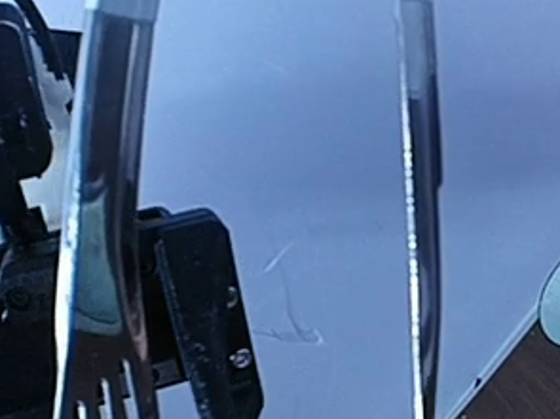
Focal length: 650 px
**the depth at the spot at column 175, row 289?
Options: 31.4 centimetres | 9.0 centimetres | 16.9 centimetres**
16.9 centimetres

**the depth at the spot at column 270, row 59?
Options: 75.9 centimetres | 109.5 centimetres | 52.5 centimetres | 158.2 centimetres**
52.5 centimetres

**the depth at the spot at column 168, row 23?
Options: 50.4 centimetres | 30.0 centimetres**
50.4 centimetres

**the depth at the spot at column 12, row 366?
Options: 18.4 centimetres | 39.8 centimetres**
18.4 centimetres

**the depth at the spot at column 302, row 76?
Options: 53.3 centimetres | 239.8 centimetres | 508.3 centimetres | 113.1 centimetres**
53.3 centimetres

